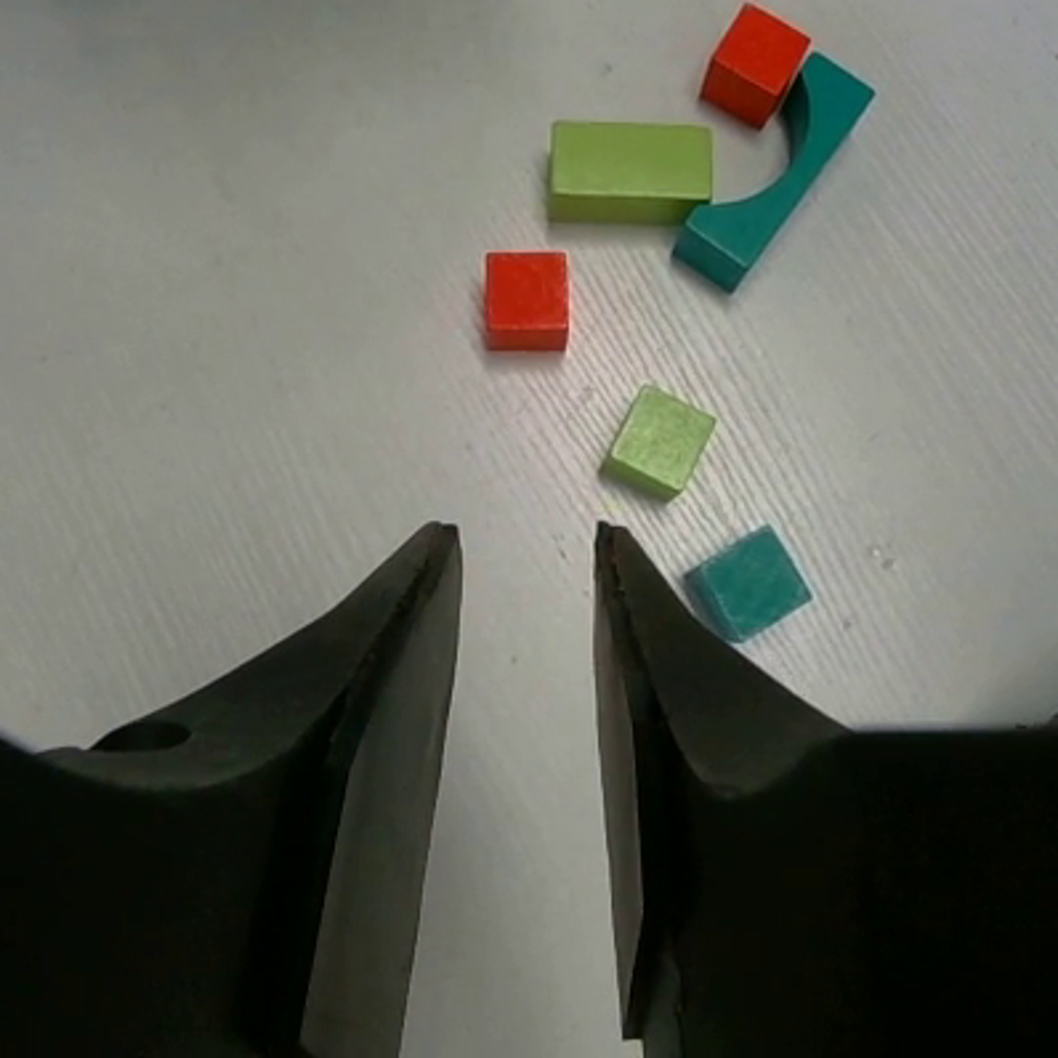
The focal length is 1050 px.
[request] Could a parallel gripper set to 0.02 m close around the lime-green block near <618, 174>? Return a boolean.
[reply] false
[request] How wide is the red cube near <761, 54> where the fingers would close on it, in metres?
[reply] approx. 0.026 m
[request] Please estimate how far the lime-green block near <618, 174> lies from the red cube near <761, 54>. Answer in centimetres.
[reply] approx. 6.2 cm
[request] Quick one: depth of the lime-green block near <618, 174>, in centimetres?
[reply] approx. 32.2 cm
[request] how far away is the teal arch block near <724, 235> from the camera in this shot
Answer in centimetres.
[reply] approx. 32.1 cm
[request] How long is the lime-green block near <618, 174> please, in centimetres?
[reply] approx. 5.0 cm
